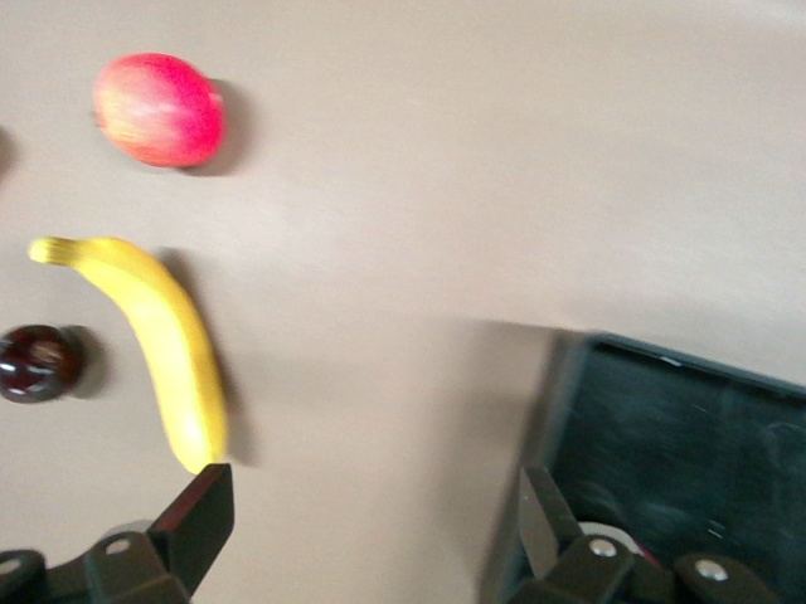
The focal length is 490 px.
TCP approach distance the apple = 0.164 meters
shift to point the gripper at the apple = 0.151 meters to the left and 0.176 meters up
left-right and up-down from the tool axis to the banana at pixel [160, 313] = 0.169 meters to the left and 0.041 meters up
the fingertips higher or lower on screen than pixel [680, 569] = higher
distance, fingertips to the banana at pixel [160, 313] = 0.260 meters
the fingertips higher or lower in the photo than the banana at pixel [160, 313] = lower
